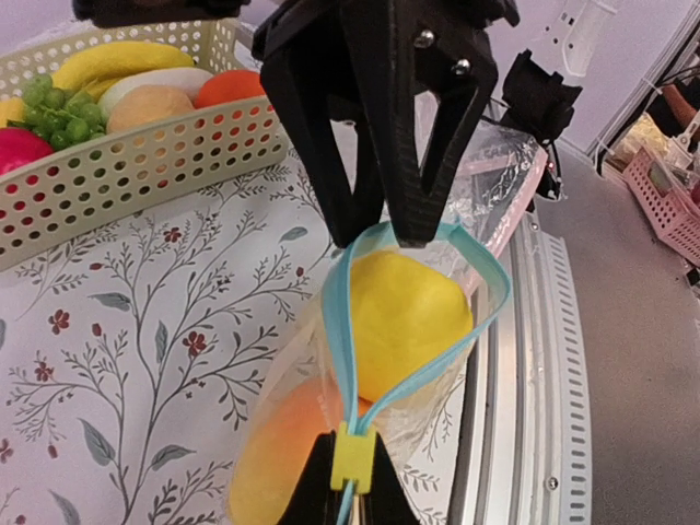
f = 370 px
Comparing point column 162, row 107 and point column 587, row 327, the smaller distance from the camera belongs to point column 162, row 107.
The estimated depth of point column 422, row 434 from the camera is 219 mm.
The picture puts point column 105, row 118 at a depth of 239 mm.
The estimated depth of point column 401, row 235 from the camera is 112 mm.
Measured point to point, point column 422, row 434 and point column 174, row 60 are 386 mm apart.
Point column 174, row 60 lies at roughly 304 mm from the camera.
